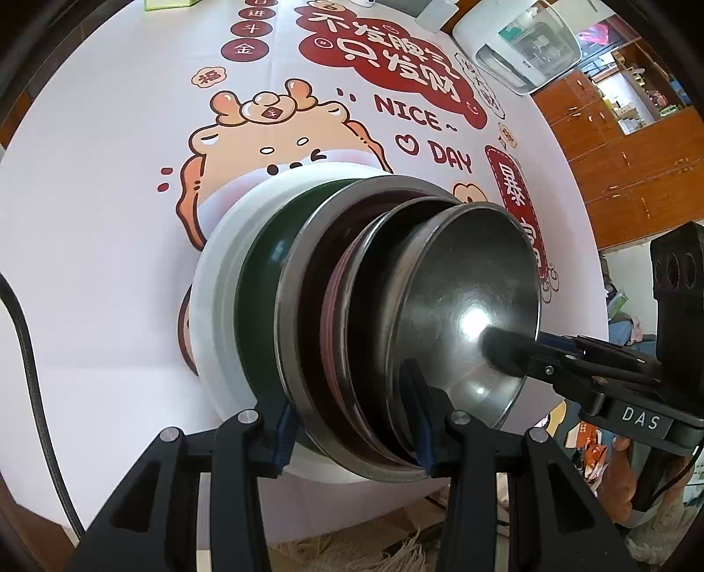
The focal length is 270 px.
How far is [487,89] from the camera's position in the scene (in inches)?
15.43

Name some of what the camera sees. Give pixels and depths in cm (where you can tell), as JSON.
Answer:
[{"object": "green plate", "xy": [255, 282], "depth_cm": 12.9}, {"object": "table", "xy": [110, 176]}, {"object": "top bowl", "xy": [467, 308], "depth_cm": 13.5}]

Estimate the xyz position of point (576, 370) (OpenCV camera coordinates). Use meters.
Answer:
(0.107, 0.034, 0.091)

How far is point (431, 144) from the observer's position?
26.0cm

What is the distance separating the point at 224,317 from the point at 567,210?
66.0 centimetres

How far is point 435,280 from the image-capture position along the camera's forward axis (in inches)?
4.89

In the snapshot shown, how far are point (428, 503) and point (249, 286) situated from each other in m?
0.24

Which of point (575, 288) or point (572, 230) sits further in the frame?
point (572, 230)

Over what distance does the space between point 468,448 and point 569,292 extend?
46.7 cm

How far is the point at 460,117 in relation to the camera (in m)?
0.30

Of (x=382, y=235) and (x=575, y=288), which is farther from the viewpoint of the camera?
(x=575, y=288)

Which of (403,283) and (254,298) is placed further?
(254,298)

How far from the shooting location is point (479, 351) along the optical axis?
139 mm

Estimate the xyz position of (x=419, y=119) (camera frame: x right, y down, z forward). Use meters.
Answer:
(0.082, -0.213, 0.263)

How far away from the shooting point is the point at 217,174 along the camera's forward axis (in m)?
0.17

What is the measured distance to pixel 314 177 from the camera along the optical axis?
173 millimetres

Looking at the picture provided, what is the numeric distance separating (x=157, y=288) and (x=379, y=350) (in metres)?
0.14

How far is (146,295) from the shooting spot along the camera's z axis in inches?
5.37
